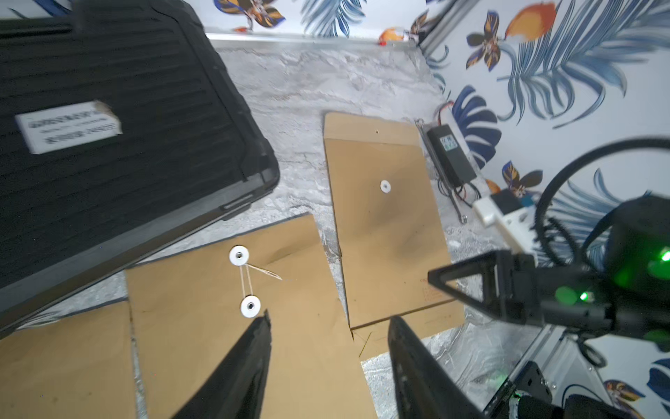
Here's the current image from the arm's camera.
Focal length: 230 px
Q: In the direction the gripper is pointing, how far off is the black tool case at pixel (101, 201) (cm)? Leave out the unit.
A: 12.6
